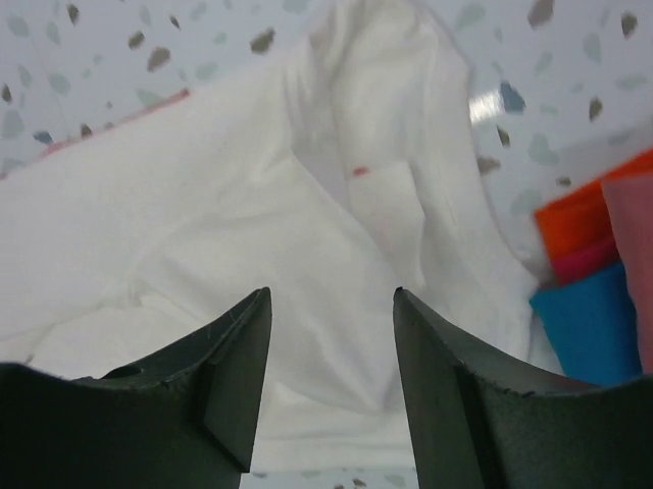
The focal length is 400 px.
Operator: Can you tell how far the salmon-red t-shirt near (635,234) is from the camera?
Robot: It's about 0.182 m away.
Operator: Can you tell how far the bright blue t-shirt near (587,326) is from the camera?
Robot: It's about 0.212 m away.
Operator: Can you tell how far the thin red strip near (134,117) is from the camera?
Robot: It's about 0.286 m away.
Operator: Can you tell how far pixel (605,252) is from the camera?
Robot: It's about 0.222 m away.
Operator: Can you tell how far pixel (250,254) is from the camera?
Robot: It's about 0.287 m away.
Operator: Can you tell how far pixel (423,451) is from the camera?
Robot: It's about 0.098 m away.
